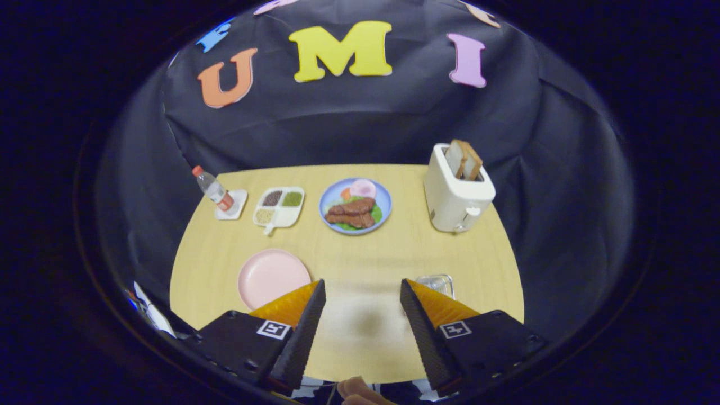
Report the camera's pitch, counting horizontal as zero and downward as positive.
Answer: 53 degrees
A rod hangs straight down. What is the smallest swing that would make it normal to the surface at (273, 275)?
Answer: 2 degrees
